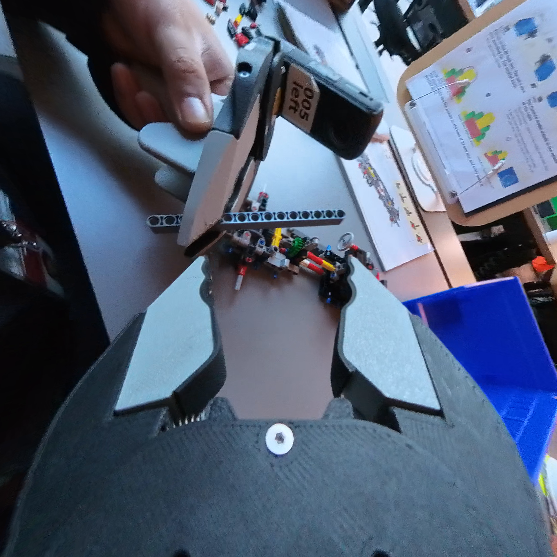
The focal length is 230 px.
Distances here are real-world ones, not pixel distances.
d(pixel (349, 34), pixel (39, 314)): 81.4 cm.
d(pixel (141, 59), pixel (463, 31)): 57.9 cm.
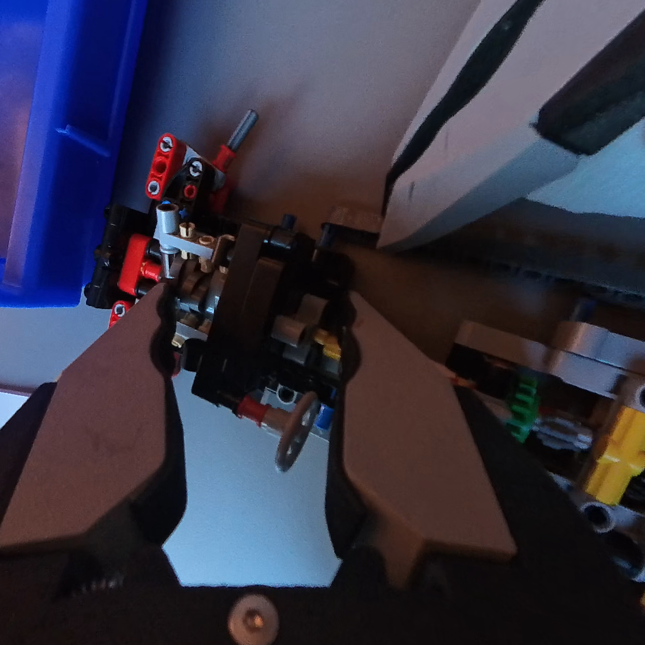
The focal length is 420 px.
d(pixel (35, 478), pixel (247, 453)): 10.8 cm.
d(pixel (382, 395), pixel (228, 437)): 9.9 cm.
